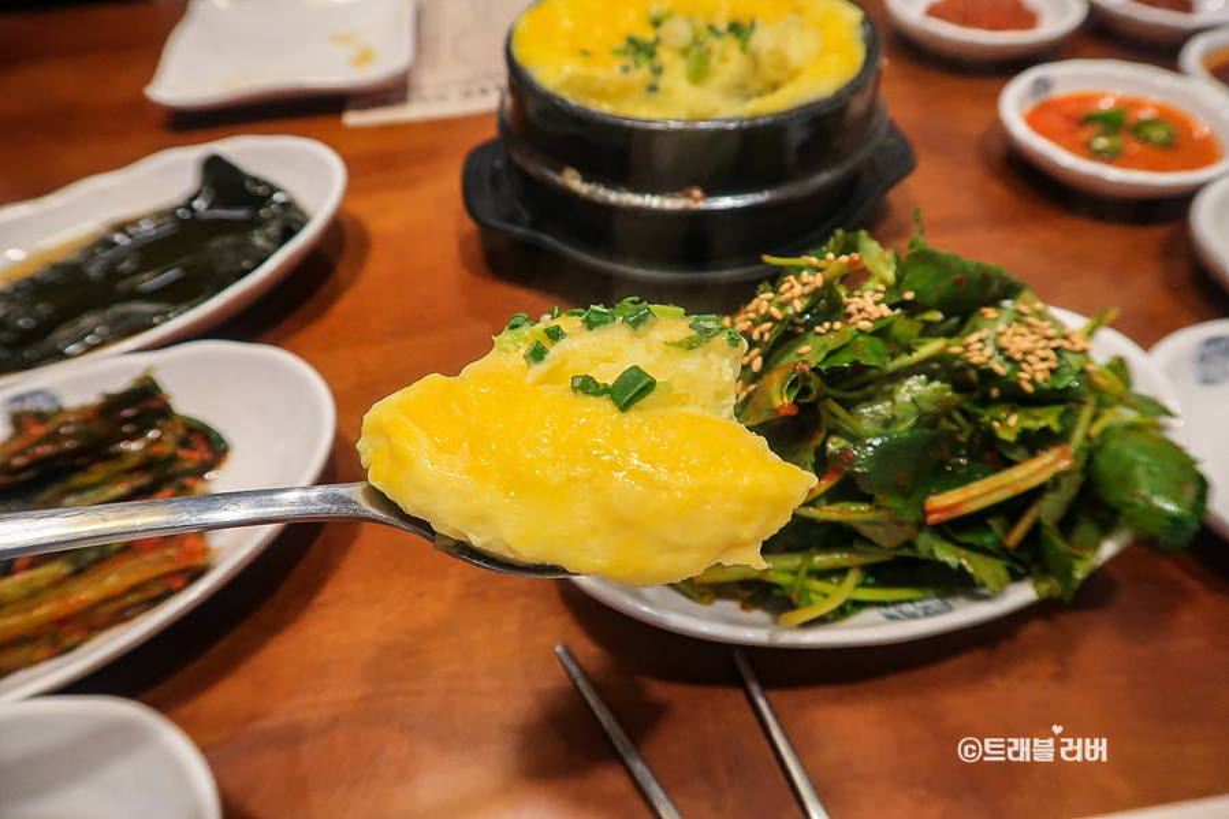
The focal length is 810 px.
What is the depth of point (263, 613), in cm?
25.6
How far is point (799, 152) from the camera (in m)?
0.30
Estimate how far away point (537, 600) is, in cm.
25.7
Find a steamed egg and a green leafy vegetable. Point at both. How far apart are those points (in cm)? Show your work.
Steamed egg: at (588, 449), depth ≈ 16.9 cm
Green leafy vegetable: at (941, 435), depth ≈ 23.5 cm
Offset across the image ≈ 10.0 cm
Depth offset = 23.5 - 16.9 = 6.6 cm
Straight-line distance = √(offset across the image² + depth offset²) = √(10.0² + 6.6²) = 12.0 cm
